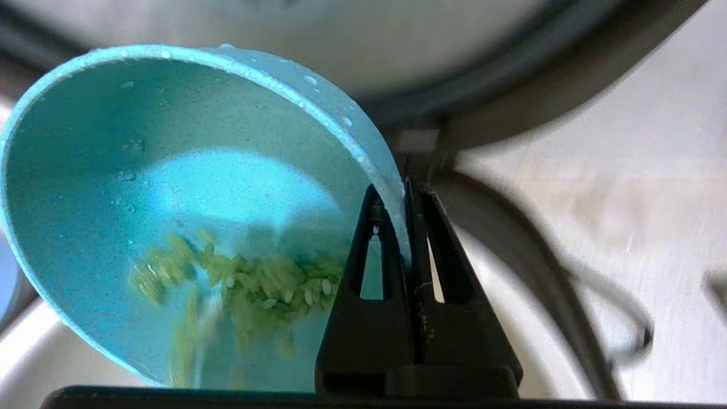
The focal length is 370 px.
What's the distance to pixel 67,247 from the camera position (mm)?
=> 147 millimetres
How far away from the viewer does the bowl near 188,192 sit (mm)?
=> 172 millimetres
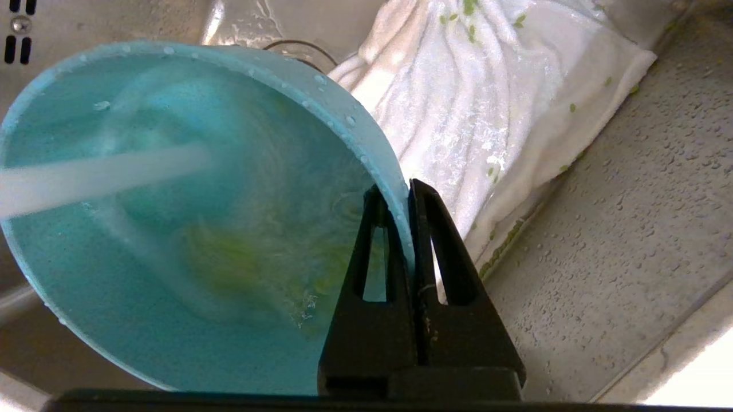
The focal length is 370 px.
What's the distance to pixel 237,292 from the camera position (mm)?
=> 177 millimetres
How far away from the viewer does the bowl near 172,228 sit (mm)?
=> 172 millimetres
